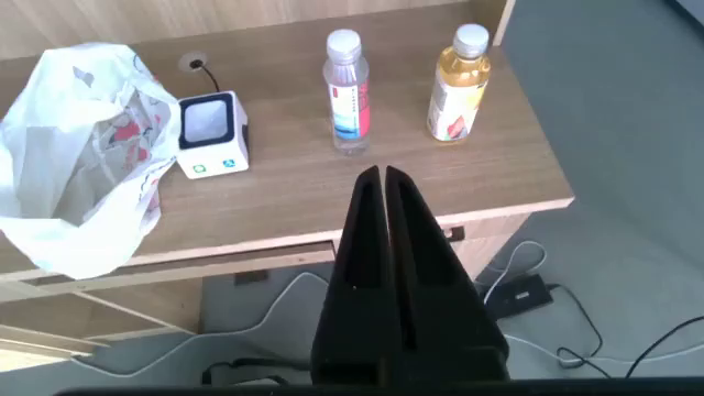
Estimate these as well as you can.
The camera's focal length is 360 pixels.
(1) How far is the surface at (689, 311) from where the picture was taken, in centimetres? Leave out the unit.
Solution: 111.6
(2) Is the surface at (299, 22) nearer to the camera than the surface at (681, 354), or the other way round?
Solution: surface at (299, 22)
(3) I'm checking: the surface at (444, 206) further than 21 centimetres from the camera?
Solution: yes
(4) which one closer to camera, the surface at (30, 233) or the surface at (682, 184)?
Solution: surface at (30, 233)
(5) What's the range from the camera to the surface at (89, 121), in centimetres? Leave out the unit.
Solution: 57.6
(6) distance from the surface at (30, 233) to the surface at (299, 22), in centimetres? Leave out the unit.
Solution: 57.1
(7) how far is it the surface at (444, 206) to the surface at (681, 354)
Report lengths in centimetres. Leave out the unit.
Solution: 110.6
